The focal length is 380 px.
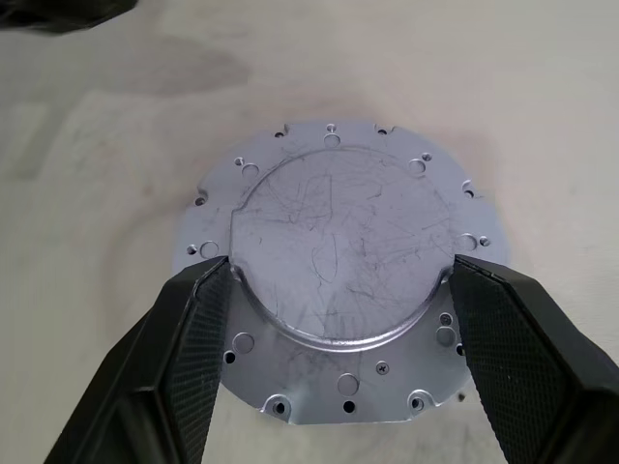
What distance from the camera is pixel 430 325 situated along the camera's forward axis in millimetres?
97

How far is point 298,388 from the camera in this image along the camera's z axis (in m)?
0.091

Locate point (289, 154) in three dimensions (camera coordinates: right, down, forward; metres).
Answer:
(-0.005, -0.024, 0.119)

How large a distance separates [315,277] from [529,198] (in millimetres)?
93

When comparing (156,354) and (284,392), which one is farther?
(284,392)

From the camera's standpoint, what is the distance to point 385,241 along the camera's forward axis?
10.1cm

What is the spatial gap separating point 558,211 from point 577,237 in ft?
0.036

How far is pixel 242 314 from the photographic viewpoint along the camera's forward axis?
0.098 metres

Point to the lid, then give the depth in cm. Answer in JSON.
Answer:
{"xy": [334, 255], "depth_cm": 9.8}

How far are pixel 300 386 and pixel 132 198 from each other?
0.100m

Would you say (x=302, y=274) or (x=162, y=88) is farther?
(x=162, y=88)

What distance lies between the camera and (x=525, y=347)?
0.218ft

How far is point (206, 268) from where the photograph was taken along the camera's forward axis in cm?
9.0

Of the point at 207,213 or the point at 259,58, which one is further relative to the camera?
the point at 259,58

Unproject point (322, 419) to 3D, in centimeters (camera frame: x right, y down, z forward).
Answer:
(0.4, 4.4, 8.9)

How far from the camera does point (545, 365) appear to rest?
62 mm

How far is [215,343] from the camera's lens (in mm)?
85
